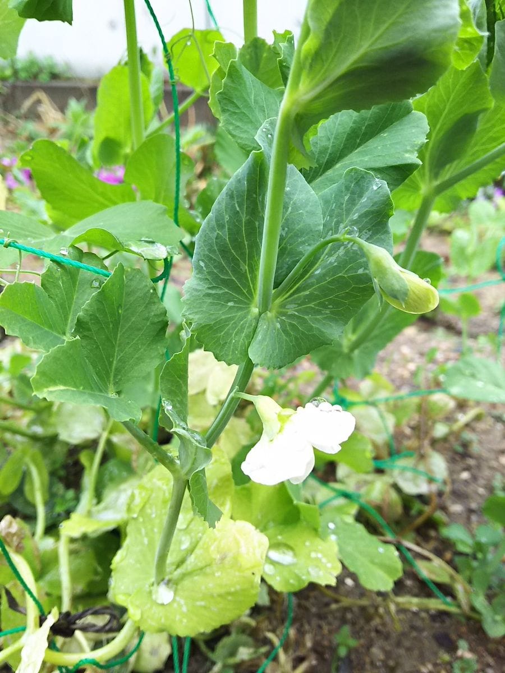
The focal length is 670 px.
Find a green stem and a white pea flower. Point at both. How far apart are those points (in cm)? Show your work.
Green stem: pixel (274, 206), depth ≈ 22.8 cm
White pea flower: pixel (293, 439), depth ≈ 21.9 cm
Gap in the image plane ≈ 7.9 cm
Depth gap = 22.8 − 21.9 = 0.9 cm
Straight-line distance = √(gap in the image plane² + depth gap²) = √(7.9² + 0.9²) = 8.0 cm
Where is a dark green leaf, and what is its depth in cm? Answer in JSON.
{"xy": [107, 346], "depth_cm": 26.5}
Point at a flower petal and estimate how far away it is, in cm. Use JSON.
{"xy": [279, 458], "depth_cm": 21.6}
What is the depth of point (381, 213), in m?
0.246
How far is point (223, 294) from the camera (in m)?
0.259
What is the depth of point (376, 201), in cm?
24.6
